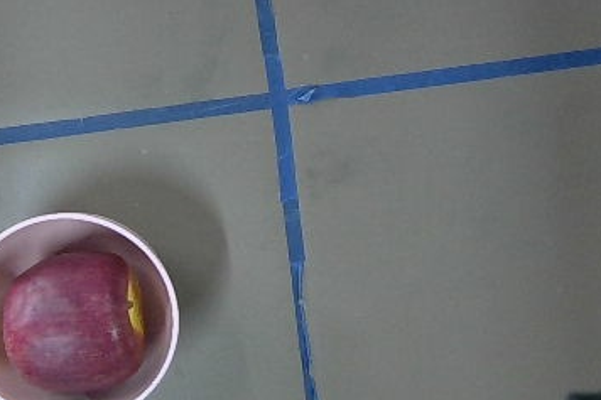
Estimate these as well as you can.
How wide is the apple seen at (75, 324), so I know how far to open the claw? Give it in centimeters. About 7 centimeters.
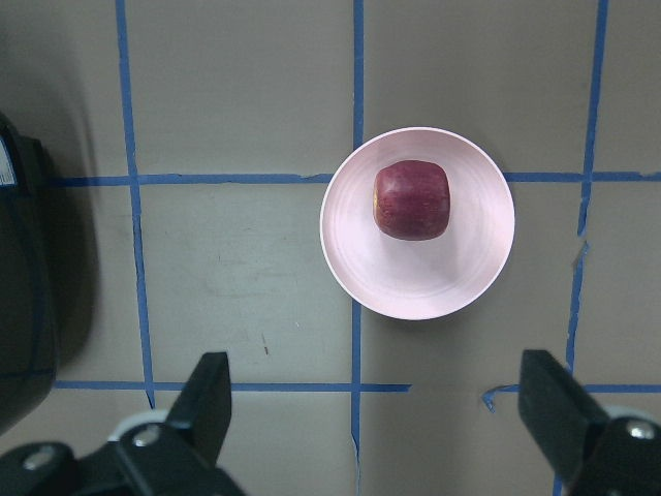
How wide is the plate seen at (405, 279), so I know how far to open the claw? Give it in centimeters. About 20 centimeters.
